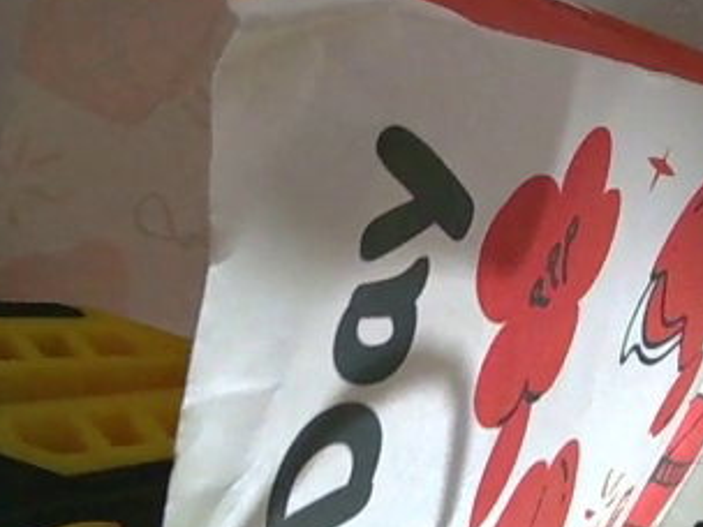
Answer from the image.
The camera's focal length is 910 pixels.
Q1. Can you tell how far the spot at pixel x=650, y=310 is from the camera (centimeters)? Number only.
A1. 15.8

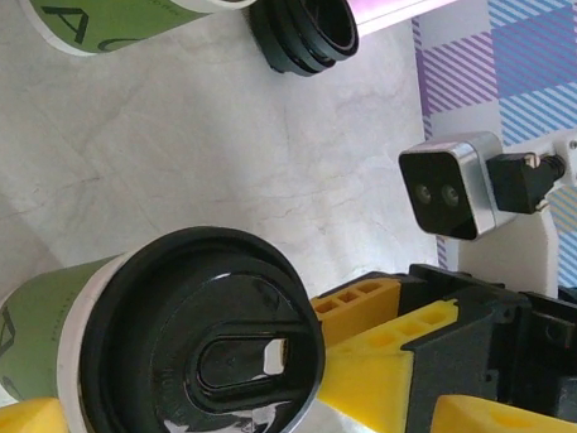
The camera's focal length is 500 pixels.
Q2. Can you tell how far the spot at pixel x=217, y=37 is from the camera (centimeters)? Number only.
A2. 36.0

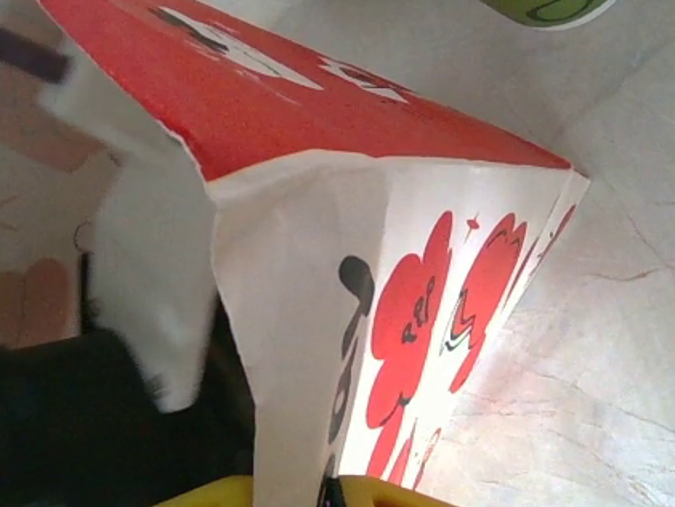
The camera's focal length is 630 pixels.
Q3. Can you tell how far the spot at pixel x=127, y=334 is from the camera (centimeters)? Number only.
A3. 15.6

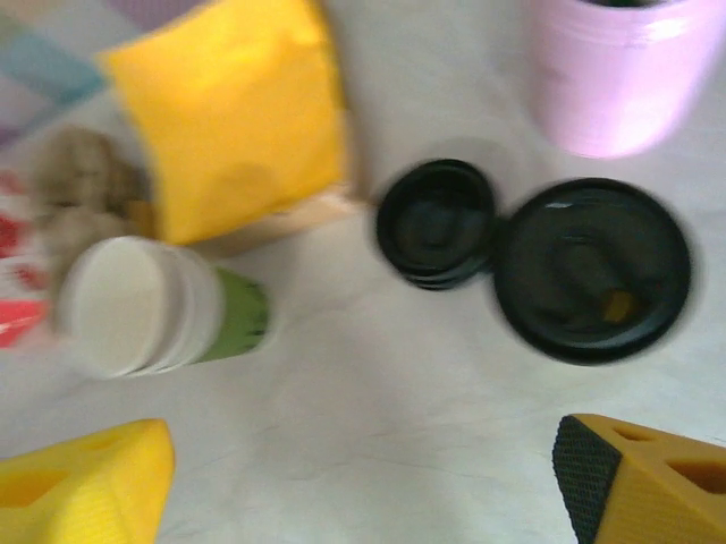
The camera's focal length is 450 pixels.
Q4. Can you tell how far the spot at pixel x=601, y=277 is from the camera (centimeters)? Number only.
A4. 19.5

